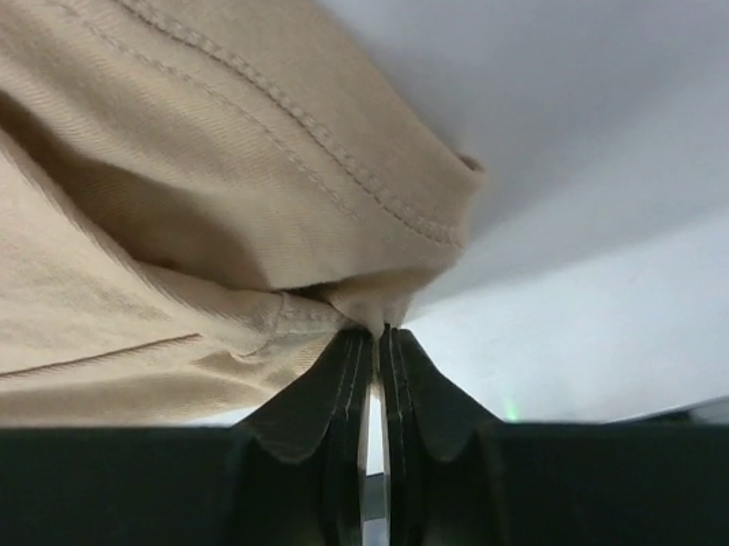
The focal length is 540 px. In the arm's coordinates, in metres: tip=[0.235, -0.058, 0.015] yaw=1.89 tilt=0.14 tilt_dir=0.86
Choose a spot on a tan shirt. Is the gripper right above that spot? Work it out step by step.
Tan shirt: pixel (148, 169)
Going straight down, the gripper lands at: (369, 303)
Offset right in the image ~ -0.040 m
Offset up in the image ~ 0.063 m
Image right, in the arm's axes = (cos(yaw), sin(yaw)) = (cos(1.89), sin(1.89)) = (-0.314, 0.949)
Image up, in the arm's axes = (-sin(yaw), cos(yaw)) = (-0.949, -0.314)
Move = offset right * image right + offset up * image up = -0.040 * (-0.314, 0.949) + 0.063 * (-0.949, -0.314) = (-0.047, -0.058) m
Goal = tip + move = (0.235, -0.058) + (-0.047, -0.058) = (0.188, -0.116) m
Length of the move = sqrt((-0.047)**2 + (-0.058)**2) = 0.075 m
Lined up (within 0.02 m)? 0.075 >= 0.02, so no
